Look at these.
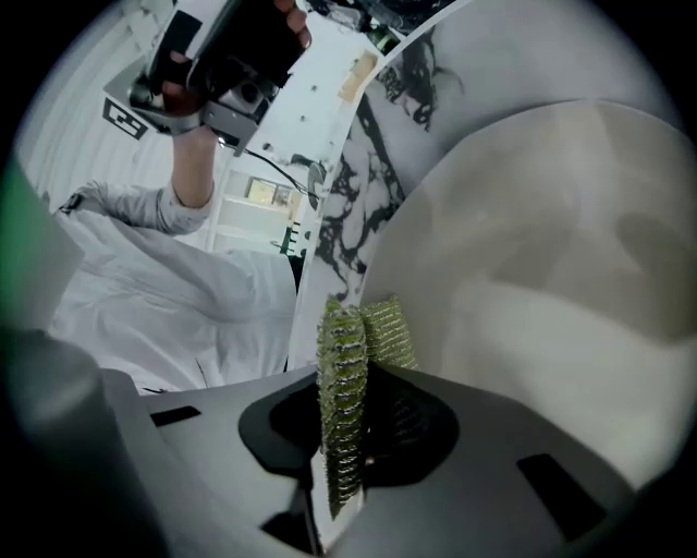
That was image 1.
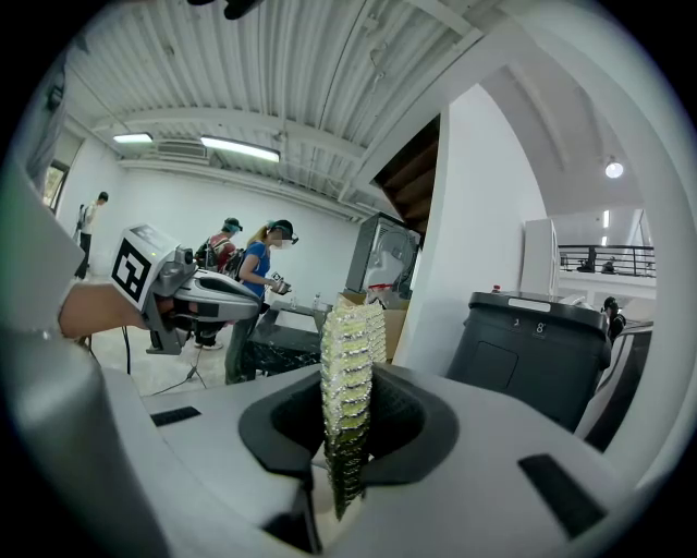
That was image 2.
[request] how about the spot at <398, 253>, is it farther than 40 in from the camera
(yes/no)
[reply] Yes
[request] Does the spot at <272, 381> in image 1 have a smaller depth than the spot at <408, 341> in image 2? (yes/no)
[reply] Yes
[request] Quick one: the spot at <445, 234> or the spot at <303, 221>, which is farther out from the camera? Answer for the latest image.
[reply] The spot at <303, 221>
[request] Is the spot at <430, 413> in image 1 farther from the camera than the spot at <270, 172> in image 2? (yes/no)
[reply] No
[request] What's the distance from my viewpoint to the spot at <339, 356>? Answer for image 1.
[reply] 2.9 in
